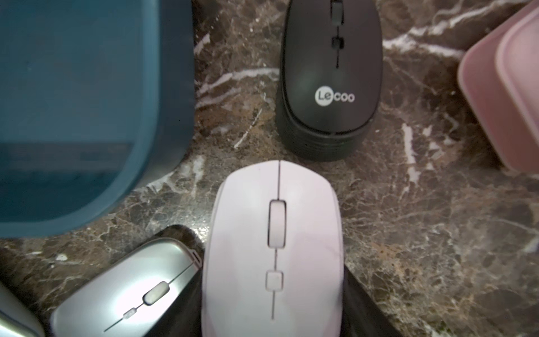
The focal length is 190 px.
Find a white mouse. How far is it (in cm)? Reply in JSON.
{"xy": [274, 269], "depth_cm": 7.2}
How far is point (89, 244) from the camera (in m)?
0.139
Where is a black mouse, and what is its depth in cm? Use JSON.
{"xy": [330, 77], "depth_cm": 9.8}
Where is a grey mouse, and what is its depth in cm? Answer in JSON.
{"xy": [118, 305], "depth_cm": 12.3}
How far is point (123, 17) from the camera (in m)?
0.125
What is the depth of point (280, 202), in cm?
7.8
